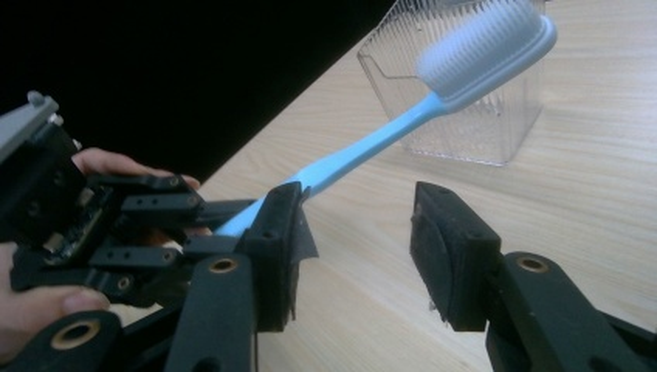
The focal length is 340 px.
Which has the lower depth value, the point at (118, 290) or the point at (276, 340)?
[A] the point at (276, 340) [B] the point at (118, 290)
[B]

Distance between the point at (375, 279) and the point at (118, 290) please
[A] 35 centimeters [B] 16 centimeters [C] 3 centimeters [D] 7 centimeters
[B]

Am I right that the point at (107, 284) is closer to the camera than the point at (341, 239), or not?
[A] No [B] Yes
[B]

